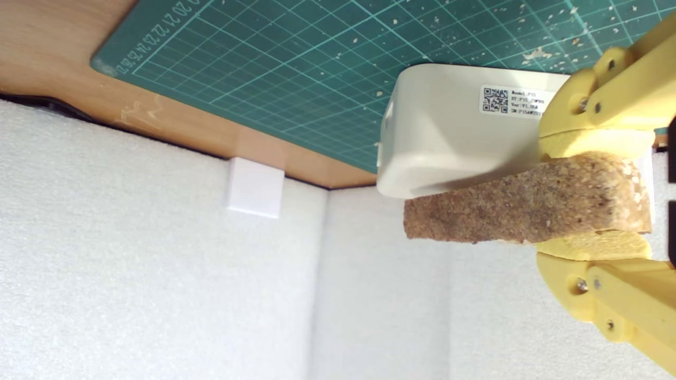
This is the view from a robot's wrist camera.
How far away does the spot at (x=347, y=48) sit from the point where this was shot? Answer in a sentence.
The distance from the camera to the spot at (x=347, y=48) is 23.2 cm.
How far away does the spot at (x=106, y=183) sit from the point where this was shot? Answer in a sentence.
The distance from the camera to the spot at (x=106, y=183) is 41.5 cm.
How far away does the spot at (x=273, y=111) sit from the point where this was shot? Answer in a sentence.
The distance from the camera to the spot at (x=273, y=111) is 33.5 cm.
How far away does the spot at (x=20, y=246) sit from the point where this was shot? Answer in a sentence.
The distance from the camera to the spot at (x=20, y=246) is 36.2 cm.
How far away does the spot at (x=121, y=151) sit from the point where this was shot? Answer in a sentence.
The distance from the camera to the spot at (x=121, y=151) is 42.7 cm.
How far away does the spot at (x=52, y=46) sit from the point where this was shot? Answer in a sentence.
The distance from the camera to the spot at (x=52, y=46) is 27.4 cm.
